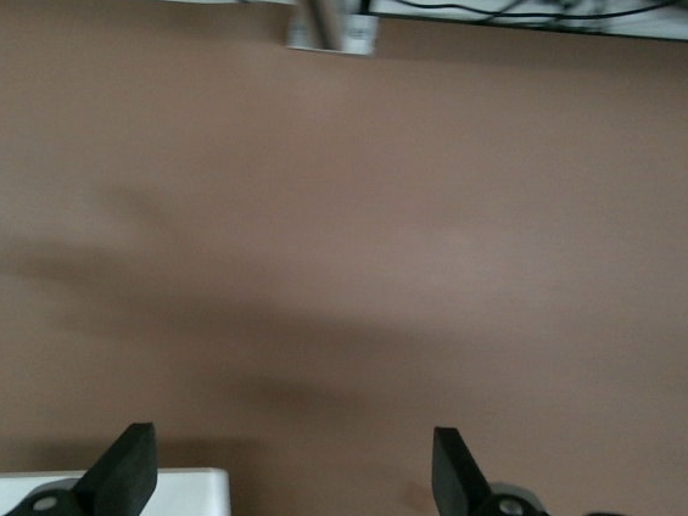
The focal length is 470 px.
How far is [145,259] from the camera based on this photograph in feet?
1.606

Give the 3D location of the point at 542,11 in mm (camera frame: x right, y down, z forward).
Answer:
(187, -232, 449)

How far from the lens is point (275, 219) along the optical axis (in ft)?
1.558

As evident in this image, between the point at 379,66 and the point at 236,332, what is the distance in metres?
0.303

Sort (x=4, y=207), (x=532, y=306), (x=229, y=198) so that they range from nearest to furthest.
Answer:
(x=532, y=306)
(x=229, y=198)
(x=4, y=207)

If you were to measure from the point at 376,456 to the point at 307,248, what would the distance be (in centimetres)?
21.1

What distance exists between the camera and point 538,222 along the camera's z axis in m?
0.443

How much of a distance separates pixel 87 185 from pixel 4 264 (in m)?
0.131

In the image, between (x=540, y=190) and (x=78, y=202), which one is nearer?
(x=540, y=190)

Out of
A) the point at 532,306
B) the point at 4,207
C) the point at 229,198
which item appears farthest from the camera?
the point at 4,207

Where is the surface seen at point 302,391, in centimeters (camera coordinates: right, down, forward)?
(-4.1, 13.1, 46.0)

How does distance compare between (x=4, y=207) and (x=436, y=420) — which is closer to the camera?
(x=436, y=420)

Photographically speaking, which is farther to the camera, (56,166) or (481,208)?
(56,166)

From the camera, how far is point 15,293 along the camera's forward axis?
0.505m

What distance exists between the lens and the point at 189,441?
1.543 feet

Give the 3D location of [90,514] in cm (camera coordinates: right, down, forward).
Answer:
(-6.1, 6.2, 10.9)

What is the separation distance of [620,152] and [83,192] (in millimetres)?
542

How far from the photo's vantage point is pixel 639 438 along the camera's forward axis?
16.53 inches

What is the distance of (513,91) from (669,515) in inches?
15.89

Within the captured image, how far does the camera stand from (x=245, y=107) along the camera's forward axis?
1.598 ft

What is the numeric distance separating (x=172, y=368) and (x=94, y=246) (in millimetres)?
158

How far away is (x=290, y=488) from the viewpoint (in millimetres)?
454

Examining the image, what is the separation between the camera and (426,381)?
1.463 ft
